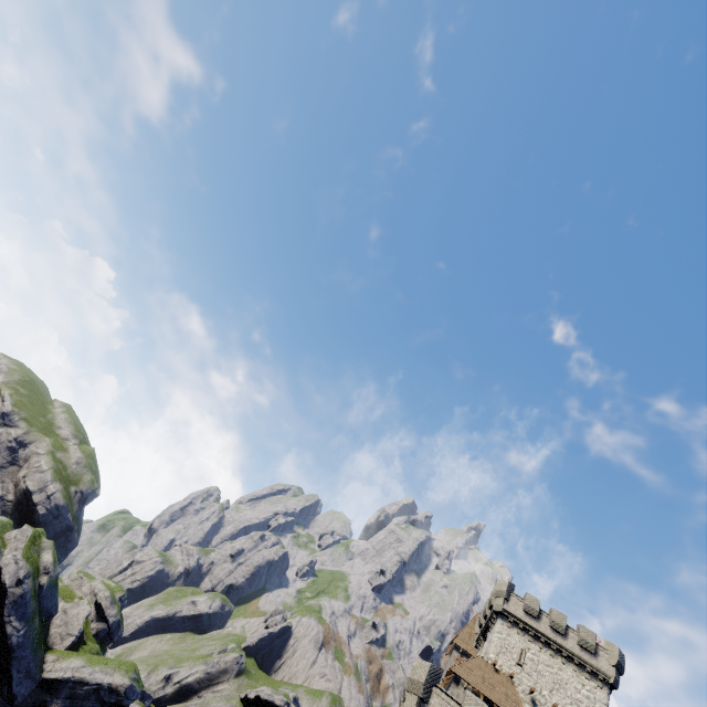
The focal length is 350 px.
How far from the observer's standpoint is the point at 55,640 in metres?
43.1

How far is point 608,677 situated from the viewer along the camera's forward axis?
32.2 metres

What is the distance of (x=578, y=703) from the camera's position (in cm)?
3105

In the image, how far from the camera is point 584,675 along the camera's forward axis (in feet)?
107

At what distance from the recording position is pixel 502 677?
31.8m

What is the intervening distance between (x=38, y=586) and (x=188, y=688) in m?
34.3

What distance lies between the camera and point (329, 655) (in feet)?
255

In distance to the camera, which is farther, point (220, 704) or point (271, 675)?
point (271, 675)

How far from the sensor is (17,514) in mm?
58344

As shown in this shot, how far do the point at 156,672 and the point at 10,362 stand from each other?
68555 mm

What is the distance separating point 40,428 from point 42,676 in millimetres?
42840

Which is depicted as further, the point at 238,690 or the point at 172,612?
the point at 172,612

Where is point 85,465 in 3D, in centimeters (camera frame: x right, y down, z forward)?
(-5290, 2214, 6981)

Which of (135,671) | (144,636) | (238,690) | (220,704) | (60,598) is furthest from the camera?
(144,636)

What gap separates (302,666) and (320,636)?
276 inches

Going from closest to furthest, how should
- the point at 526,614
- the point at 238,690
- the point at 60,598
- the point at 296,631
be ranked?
1. the point at 526,614
2. the point at 60,598
3. the point at 238,690
4. the point at 296,631

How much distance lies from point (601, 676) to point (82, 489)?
81.5 meters

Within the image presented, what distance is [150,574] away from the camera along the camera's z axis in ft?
261

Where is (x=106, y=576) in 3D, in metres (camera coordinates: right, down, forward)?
(-54.17, 48.84, 77.56)

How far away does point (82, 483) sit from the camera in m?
67.1

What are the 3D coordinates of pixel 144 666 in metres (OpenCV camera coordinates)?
(-34.07, 50.97, 57.53)

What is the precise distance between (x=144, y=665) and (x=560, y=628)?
63865 millimetres
